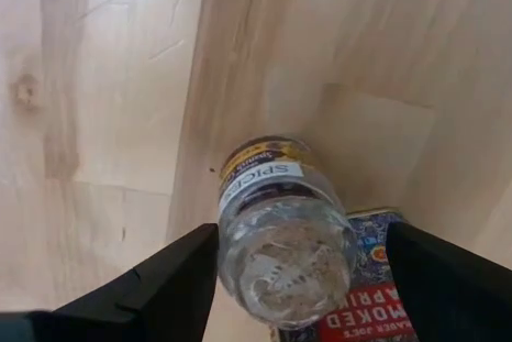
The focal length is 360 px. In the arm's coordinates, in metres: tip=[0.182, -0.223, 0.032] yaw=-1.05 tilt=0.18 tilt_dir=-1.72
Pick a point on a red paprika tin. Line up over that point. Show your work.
Red paprika tin: at (352, 323)
Spot straight below the gripper: (298, 240)
Error right in the picture ≈ 0.015 m
Error up in the picture ≈ -0.024 m
Picture right, in the arm's axes = (cos(yaw), sin(yaw)) = (cos(-1.05), sin(-1.05)) = (0.498, -0.867)
Picture up, in the arm's axes = (-sin(yaw), cos(yaw)) = (0.867, 0.498)
Move = error right × picture right + error up × picture up = 0.015 × (0.498, -0.867) + (-0.024) × (0.867, 0.498) = (-0.013, -0.025) m
Target = tip + move = (0.182, -0.223) + (-0.013, -0.025) = (0.169, -0.248) m
Length of the move = √((-0.013)² + (-0.025)²) = 0.028 m
Lined up to begin with (within 0.02 m)? 0.028 ≥ 0.02, so no
